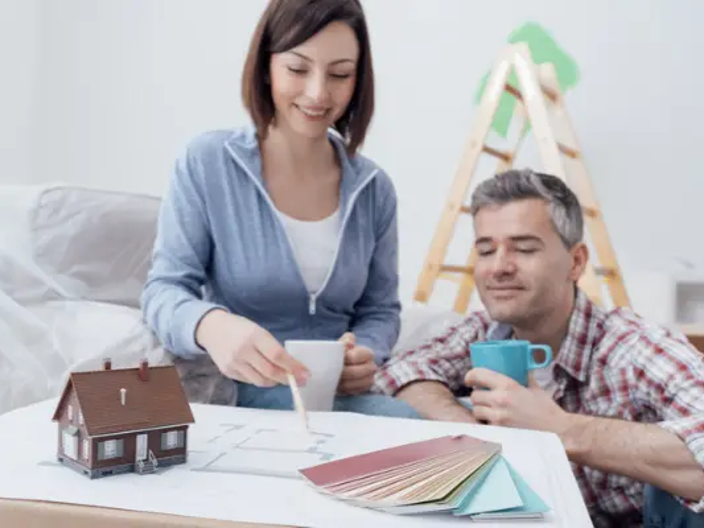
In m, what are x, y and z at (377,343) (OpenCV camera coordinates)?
(0.04, 0.12, 1.16)

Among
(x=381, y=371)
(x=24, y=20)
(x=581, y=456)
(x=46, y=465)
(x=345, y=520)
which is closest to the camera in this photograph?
(x=345, y=520)

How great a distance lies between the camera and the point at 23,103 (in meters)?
2.36

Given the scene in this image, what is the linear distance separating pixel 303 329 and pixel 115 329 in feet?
0.92

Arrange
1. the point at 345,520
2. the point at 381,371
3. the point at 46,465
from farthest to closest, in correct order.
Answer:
the point at 381,371, the point at 46,465, the point at 345,520

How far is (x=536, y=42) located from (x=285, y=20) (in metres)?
1.54

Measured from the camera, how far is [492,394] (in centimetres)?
89

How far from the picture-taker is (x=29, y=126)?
2413 mm

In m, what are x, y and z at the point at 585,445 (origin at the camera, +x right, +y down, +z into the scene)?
(0.28, 0.22, 0.89)

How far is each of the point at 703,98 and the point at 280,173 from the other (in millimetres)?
1771

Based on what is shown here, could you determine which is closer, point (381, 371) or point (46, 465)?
point (46, 465)

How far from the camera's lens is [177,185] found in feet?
3.64

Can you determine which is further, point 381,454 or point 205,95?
point 205,95

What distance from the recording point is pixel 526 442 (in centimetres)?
71

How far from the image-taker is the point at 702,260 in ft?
7.78

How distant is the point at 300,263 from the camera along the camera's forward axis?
1.12 meters

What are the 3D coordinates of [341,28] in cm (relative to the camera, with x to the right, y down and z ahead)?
(-2, -35, 109)

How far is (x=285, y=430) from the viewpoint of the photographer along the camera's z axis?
2.38 ft

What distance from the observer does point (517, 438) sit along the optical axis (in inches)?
28.5

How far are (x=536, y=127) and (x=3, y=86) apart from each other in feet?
5.19

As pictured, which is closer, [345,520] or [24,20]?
[345,520]

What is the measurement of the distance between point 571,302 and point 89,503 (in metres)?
0.84

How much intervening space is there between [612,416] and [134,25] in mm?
2134
